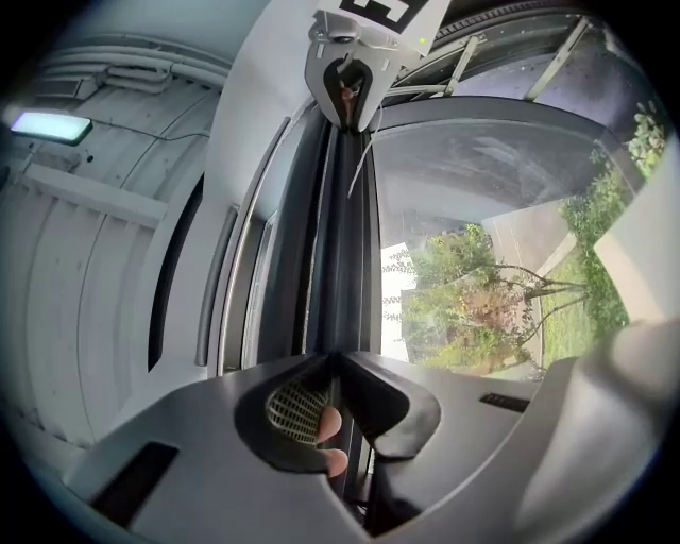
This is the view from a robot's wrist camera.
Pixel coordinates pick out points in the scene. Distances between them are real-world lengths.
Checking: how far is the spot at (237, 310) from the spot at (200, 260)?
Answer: I get 28.4 cm.
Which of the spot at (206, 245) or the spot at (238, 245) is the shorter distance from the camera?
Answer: The spot at (238, 245), it seems.
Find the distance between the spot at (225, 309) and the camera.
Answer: It's roughly 19.0 cm from the lens.
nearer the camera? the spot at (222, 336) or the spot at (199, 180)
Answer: Pretty sure it's the spot at (222, 336).
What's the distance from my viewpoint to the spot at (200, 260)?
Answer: 58.7 cm, roughly.
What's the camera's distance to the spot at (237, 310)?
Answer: About 64.9 cm.
